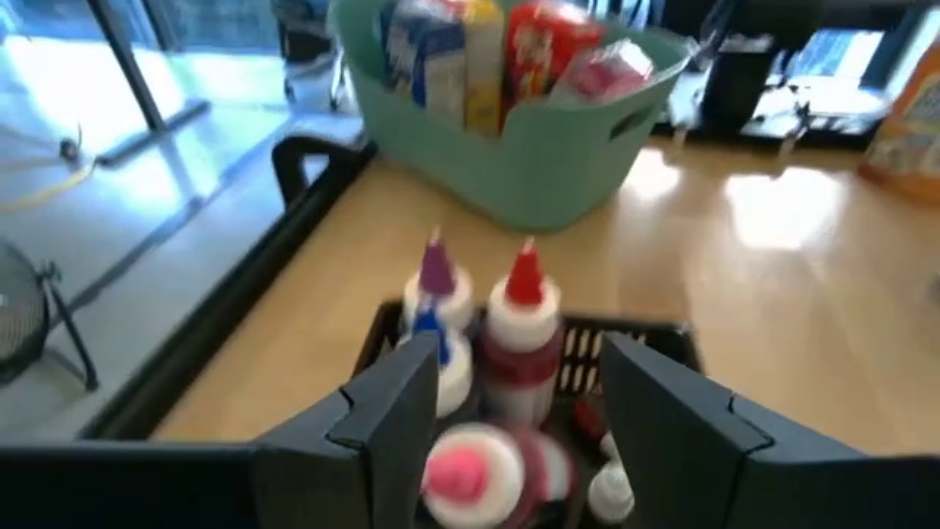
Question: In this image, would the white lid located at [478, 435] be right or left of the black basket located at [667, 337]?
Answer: Left

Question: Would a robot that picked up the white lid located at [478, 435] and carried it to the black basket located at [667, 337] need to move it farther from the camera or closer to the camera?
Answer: Farther

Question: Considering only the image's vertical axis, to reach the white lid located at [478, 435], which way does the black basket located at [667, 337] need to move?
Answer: Down

